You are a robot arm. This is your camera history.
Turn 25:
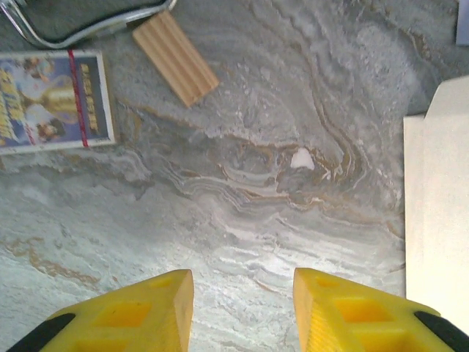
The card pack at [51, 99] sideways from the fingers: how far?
11.9 centimeters left

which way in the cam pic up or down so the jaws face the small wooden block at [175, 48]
up

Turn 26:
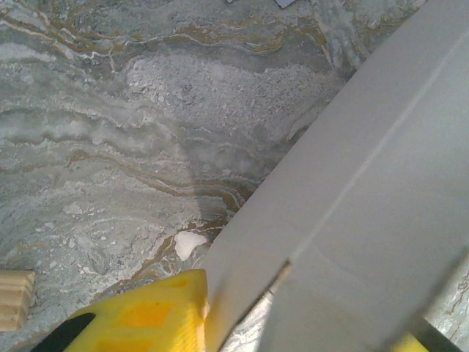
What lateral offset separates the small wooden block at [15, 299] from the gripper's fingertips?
12.4 centimeters left

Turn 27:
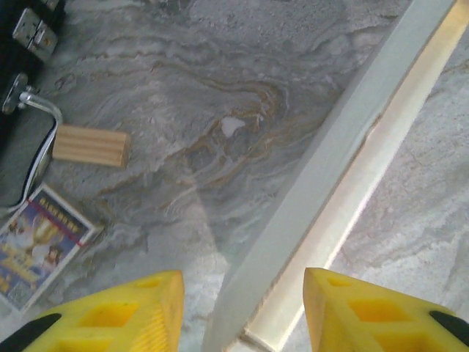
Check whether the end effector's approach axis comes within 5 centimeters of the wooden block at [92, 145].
no

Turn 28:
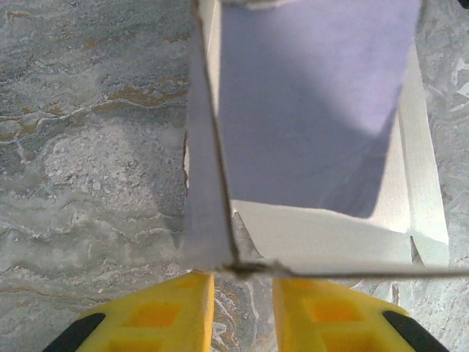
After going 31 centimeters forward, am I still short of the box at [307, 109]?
no

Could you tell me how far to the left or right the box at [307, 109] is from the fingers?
4.7 centimeters right

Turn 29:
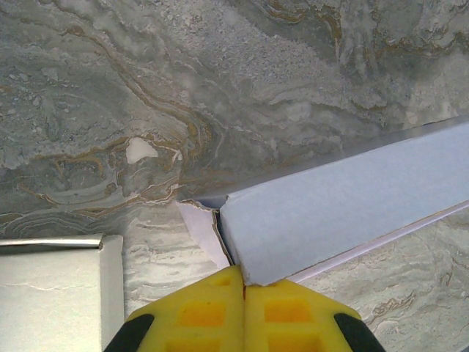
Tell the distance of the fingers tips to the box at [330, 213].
3.7 centimeters

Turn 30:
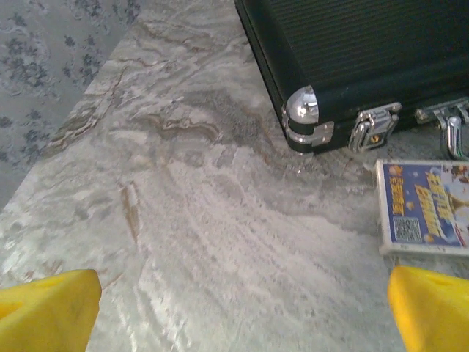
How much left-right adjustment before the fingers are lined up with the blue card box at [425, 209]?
11.0 centimeters right

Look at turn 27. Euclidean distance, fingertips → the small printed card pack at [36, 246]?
21.5 centimeters

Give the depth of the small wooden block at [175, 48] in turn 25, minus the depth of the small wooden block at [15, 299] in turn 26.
4.1 centimeters

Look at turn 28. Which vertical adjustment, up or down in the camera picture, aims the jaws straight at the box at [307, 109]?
up

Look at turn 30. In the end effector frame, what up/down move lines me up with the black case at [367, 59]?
6.1 centimeters up

